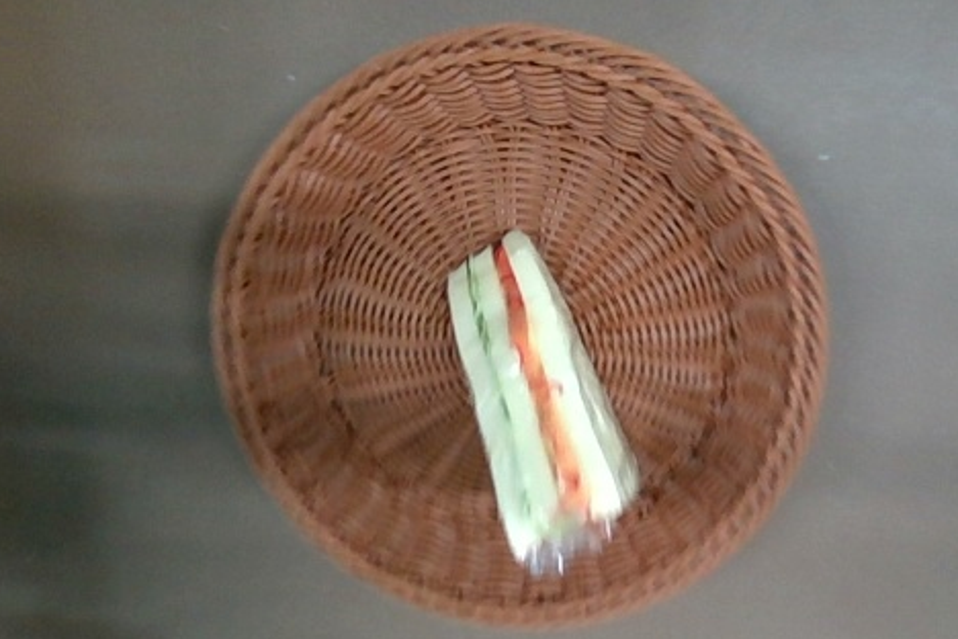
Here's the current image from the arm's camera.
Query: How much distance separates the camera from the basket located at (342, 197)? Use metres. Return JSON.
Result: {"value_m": 0.393}
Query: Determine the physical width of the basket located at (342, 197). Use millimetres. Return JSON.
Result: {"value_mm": 288}
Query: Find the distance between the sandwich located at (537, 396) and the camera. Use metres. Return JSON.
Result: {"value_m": 0.347}
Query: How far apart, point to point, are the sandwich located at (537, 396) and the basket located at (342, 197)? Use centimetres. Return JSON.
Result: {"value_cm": 14.8}
